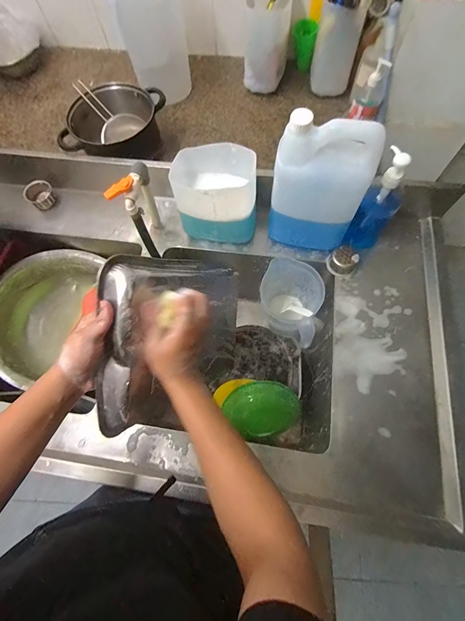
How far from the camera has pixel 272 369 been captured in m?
0.83

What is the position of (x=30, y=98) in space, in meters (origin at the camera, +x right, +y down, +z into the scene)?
(-0.678, -0.708, 1.013)

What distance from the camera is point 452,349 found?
5.726 ft

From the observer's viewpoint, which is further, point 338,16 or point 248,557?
point 338,16

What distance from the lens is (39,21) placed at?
105.3cm

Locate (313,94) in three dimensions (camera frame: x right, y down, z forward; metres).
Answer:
(0.257, -0.683, 0.959)

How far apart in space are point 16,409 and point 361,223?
2.425ft

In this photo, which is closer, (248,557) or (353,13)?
(248,557)

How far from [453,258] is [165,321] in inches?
77.76

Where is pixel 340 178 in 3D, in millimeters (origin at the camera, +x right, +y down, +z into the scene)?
(207, -253, 582)

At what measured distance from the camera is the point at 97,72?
1.08 m

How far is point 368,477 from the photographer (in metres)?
0.61

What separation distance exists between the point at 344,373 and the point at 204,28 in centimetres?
116.0

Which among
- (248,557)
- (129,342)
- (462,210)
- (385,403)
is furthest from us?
(462,210)

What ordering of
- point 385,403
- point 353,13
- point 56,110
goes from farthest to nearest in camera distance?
point 56,110 → point 353,13 → point 385,403

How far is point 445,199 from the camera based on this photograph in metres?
0.74

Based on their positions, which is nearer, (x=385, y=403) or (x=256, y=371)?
(x=385, y=403)

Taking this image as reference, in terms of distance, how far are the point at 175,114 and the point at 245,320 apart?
0.70 metres

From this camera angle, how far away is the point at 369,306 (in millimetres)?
737

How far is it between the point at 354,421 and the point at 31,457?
0.57 metres

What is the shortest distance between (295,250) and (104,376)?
0.56m

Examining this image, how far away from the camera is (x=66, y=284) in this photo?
3.189 feet

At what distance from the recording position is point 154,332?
0.43 m
